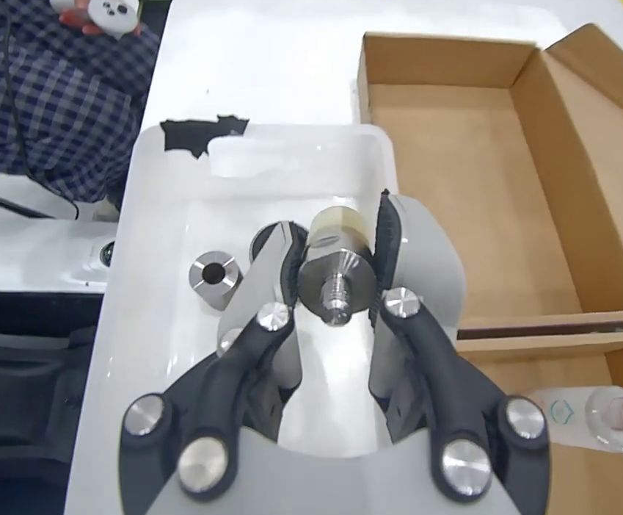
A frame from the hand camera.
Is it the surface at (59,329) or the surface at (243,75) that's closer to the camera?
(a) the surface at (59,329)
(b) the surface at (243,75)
(b) the surface at (243,75)
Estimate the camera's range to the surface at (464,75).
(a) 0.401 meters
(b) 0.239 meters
(a) 0.401 meters
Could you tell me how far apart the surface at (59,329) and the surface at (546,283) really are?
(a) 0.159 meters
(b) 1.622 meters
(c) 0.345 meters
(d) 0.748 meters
(d) 0.748 meters
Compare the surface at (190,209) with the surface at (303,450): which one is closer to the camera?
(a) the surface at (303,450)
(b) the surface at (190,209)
(a) the surface at (303,450)
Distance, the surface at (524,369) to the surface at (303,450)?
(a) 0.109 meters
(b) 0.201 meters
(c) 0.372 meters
(b) 0.201 meters
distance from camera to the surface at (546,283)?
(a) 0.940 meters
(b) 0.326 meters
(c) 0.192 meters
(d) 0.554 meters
(b) 0.326 meters
